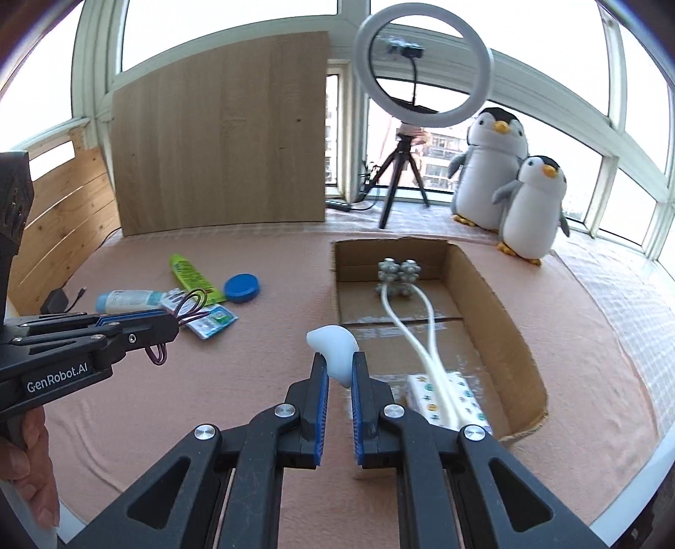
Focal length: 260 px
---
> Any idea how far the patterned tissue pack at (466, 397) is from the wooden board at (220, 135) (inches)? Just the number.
22.4
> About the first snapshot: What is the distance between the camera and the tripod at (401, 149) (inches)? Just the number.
17.8
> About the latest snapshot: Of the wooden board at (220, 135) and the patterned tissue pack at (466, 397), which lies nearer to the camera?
patterned tissue pack
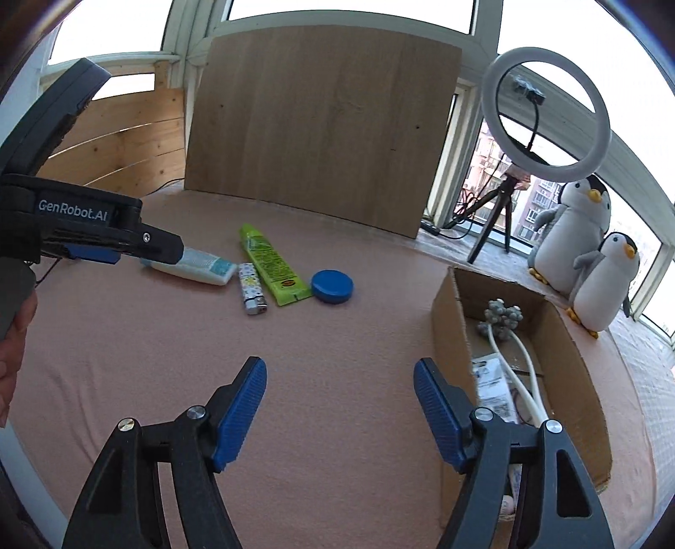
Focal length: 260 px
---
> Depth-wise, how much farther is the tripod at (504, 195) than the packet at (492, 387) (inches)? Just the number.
8.7
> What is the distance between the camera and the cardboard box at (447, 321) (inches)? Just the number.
9.5
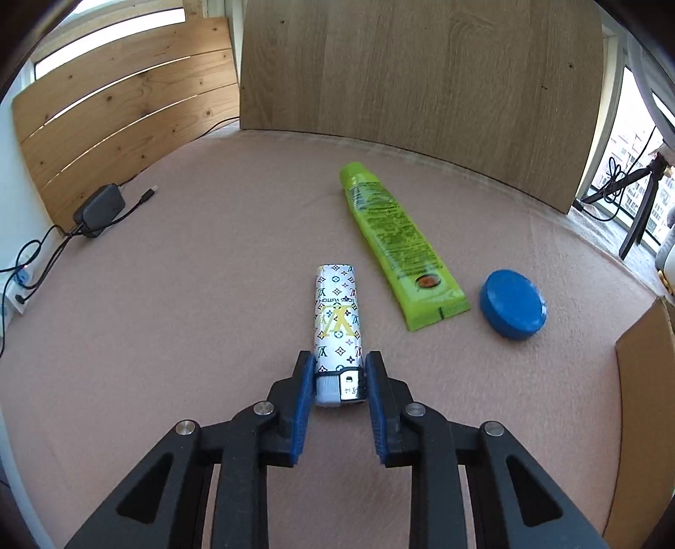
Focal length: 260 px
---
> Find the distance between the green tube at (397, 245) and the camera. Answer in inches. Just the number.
6.4
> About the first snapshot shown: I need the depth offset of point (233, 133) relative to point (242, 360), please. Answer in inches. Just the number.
5.9
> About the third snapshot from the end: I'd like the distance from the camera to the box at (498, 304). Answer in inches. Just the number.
9.3
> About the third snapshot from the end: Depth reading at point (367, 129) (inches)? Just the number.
19.3
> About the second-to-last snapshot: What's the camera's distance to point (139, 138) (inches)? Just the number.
15.3
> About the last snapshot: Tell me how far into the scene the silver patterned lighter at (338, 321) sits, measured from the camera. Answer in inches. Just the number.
5.0
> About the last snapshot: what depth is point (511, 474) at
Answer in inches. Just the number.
1.9
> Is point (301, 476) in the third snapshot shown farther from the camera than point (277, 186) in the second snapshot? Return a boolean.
false
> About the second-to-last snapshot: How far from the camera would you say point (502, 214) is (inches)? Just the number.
19.1
